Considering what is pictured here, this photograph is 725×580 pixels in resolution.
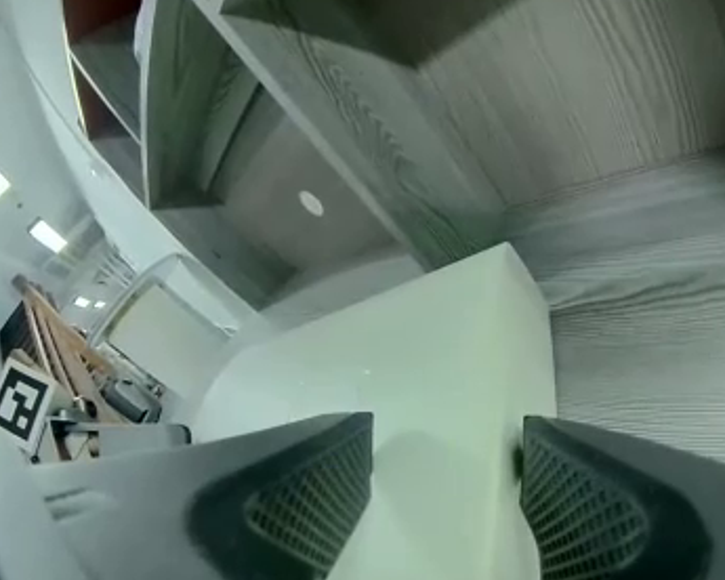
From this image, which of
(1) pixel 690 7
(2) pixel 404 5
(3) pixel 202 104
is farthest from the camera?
(3) pixel 202 104

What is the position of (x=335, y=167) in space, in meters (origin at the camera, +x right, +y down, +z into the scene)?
(-0.020, -0.080, 0.204)

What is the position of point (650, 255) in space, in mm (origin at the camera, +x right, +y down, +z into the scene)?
(172, -18, 141)

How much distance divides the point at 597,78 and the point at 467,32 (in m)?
0.11

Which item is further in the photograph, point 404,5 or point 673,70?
point 404,5

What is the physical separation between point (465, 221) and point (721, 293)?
0.20 metres

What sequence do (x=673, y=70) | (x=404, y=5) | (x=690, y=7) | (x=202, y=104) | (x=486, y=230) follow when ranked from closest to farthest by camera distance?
1. (x=690, y=7)
2. (x=673, y=70)
3. (x=404, y=5)
4. (x=486, y=230)
5. (x=202, y=104)

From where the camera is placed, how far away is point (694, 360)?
0.314 feet

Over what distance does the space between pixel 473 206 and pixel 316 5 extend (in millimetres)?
211

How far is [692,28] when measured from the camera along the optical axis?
0.09 meters

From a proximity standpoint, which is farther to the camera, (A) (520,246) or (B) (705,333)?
(A) (520,246)

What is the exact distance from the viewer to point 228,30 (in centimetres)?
16.0

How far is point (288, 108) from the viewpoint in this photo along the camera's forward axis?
18.6 centimetres

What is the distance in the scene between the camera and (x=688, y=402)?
3.55 inches

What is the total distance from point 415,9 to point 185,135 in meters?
0.42

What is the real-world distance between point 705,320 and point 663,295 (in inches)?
1.13

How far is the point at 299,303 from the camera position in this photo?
0.58m

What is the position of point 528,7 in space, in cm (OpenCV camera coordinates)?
(10.3, -19.7, 14.9)

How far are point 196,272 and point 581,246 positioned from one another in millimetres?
1787

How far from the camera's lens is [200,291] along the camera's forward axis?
1.99 m

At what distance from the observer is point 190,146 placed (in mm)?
518

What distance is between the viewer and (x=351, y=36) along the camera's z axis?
0.672 feet
